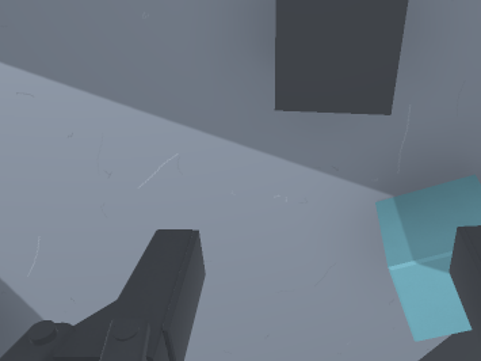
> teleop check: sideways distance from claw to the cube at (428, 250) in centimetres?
right 4.6 centimeters
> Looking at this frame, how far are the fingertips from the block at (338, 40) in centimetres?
about 7.1 centimeters
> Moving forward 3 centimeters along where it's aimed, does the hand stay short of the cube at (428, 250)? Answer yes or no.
yes
